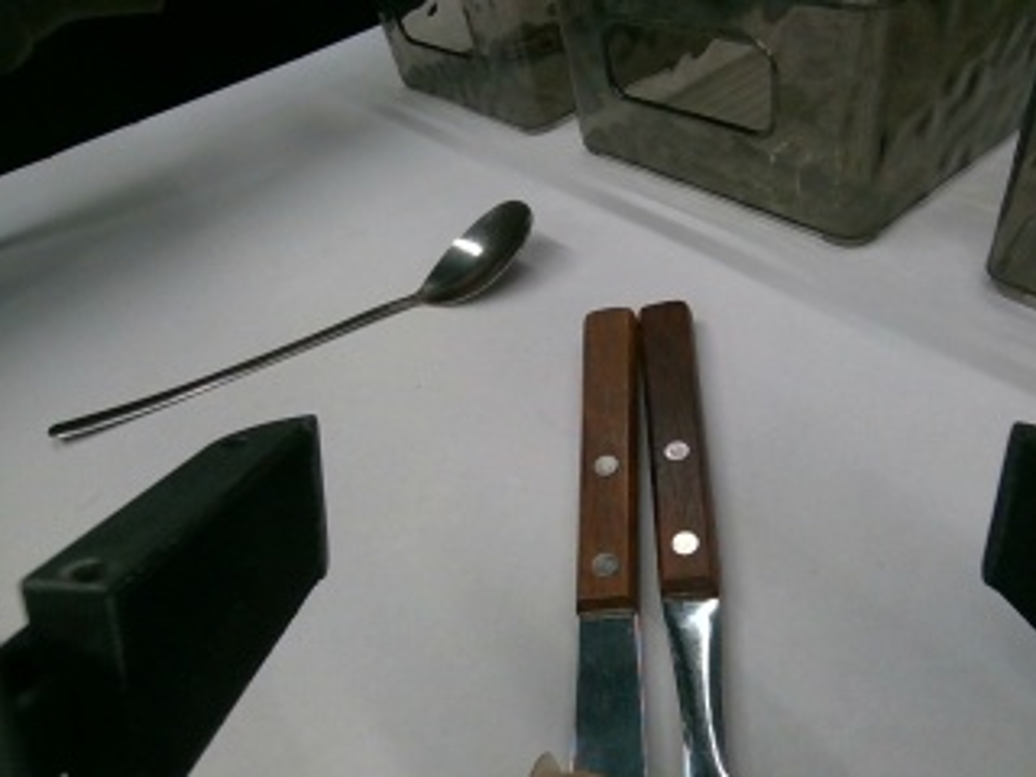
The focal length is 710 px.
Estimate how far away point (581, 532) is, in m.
0.162
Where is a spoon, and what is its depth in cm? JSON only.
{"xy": [474, 260], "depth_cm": 24.8}
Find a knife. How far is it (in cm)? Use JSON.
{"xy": [610, 713], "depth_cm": 13.6}
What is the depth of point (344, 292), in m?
0.276
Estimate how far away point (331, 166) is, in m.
0.370
